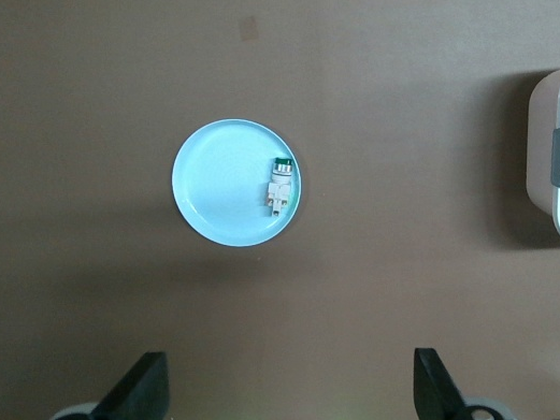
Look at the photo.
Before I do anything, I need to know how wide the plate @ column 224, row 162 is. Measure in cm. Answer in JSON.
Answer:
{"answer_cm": 19}
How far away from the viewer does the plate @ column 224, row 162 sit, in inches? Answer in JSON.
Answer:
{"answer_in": 24}
